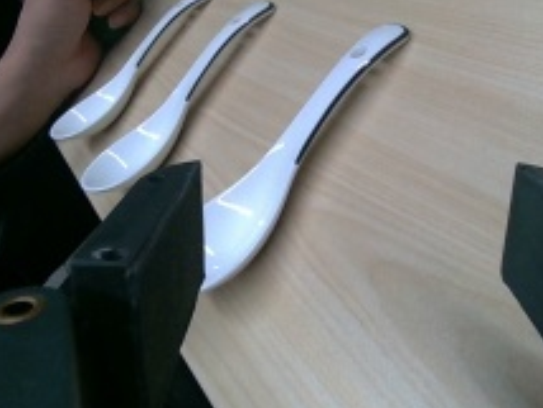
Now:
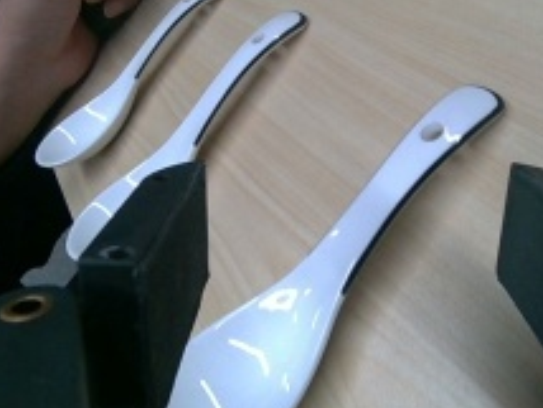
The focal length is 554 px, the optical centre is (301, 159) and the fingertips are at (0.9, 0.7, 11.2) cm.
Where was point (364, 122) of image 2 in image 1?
[316, 65]
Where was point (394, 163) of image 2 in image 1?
[329, 79]
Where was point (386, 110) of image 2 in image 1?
[329, 53]
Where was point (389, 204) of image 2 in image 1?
[326, 101]
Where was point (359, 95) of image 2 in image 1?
[310, 48]
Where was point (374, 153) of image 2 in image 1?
[318, 79]
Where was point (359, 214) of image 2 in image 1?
[304, 112]
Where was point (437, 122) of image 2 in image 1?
[361, 48]
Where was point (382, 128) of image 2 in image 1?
[327, 65]
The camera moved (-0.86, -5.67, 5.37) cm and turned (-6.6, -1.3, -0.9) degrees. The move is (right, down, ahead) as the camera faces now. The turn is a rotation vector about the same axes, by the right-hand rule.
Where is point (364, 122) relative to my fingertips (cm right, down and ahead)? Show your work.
Same point in image 1: (316, 65)
Lens distortion: small
With the camera's turn undone = (316, 65) rotated by (6.6, 1.3, 0.9) degrees = (331, -2)
Disparity in y = -2 - 122 = -124 px
Pixels from centre = -2 - 159 = -161 px
Depth = (focal length * move down - pixels from centre * move ahead) / disparity = (554 * (-5.67) - (-161) * 5.37) / (-124) = (-3141.18 - (-864.57)) / (-124) = -2276.61 / (-124) = 18.4 cm
Right of the camera = (x - centre x) * depth / focal length = (364 - 301) * 18.4 / 554 = 2.1 cm
Down from the camera = (y - centre y) * depth / focal length = (122 - 159) * 18.4 / 554 = -1.2 cm
Offset = (right, down, depth) - fingertips = (2.1, -1.2, 18.4) - (0.9, 0.7, 11.2) = (1.2, -1.9, 7.2) cm
Between the fingers? no
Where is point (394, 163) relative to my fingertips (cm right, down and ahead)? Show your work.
Same point in image 1: (329, 79)
Lens distortion: small
With the camera's turn undone = (329, 79) rotated by (6.6, 1.3, 0.9) degrees = (344, 13)
Disparity in y = 13 - 163 = -150 px
Pixels from centre = 13 - 159 = -146 px
Depth = (focal length * move down - pixels from centre * move ahead) / disparity = (554 * (-5.67) - (-146) * 5.37) / (-150) = (-3141.18 - (-784.02)) / (-150) = -2357.16 / (-150) = 15.7 cm
Right of the camera = (x - centre x) * depth / focal length = (394 - 301) * 15.7 / 554 = 2.6 cm
Down from the camera = (y - centre y) * depth / focal length = (163 - 159) * 15.7 / 554 = 0.1 cm
Offset = (right, down, depth) - fingertips = (2.6, 0.1, 15.7) - (0.9, 0.7, 11.2) = (1.7, -0.6, 4.5) cm
Between the fingers? no
